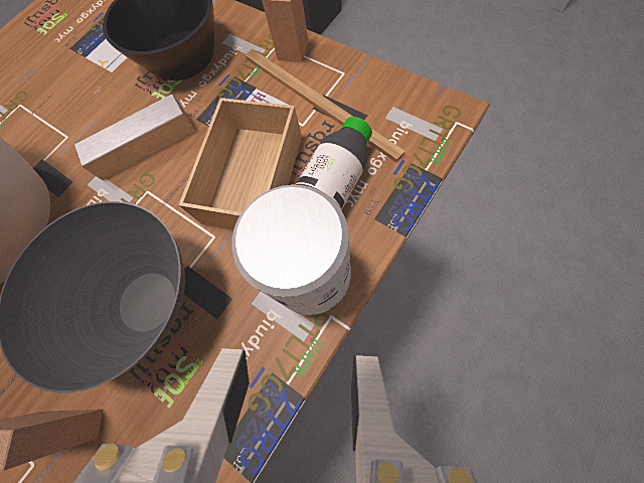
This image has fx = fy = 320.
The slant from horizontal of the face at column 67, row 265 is 60°.
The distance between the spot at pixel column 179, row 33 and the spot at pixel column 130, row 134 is 18 cm.
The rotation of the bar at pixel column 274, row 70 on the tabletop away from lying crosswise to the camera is 43°.
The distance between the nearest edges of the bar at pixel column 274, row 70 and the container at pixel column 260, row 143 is 4 cm.
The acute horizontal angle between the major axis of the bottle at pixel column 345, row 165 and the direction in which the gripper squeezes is 65°.
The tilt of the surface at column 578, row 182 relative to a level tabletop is 0°.
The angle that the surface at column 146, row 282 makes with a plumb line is 90°.
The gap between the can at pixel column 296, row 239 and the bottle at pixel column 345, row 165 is 1 cm.
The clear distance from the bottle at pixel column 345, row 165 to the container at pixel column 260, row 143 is 1 cm.
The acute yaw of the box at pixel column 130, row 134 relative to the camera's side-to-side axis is 30°.
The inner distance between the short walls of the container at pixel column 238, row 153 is 11 cm.
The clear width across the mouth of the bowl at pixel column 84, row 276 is 14 cm.
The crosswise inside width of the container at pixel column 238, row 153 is 7 cm.
